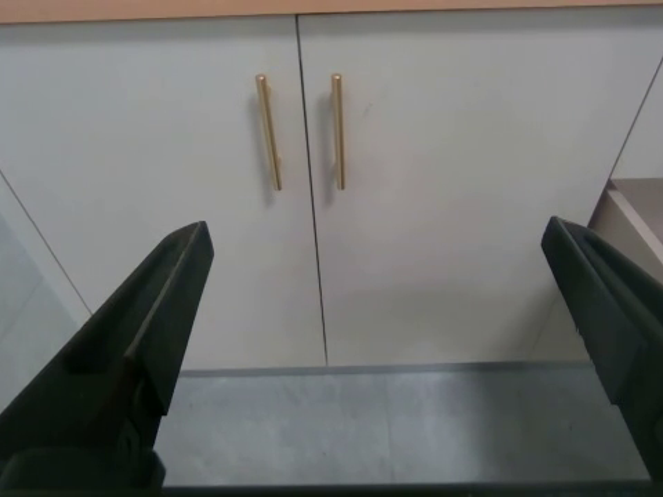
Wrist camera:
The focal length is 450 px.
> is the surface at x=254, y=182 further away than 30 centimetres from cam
yep
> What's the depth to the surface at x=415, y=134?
55.4 centimetres
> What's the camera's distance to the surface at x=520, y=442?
88.4 centimetres
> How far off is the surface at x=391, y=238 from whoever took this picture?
67.5 centimetres
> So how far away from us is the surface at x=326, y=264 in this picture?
71.0 centimetres
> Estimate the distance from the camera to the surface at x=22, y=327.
66.8 centimetres
